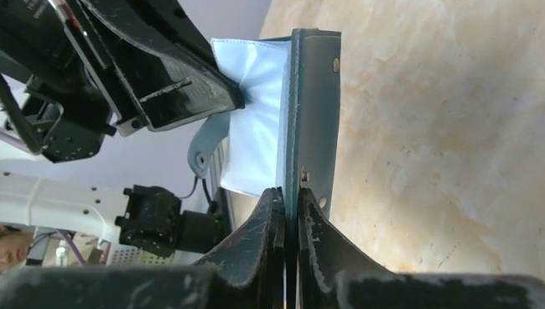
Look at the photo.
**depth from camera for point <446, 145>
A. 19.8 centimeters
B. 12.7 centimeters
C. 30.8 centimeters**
A

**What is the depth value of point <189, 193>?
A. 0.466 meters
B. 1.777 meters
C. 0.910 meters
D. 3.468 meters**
C

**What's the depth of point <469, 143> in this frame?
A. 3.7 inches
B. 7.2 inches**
B

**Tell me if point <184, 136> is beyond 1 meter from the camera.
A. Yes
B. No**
B

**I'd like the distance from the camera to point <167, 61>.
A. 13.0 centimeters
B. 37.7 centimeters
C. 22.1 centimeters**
C

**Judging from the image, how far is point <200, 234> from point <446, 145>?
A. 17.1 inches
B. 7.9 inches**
A

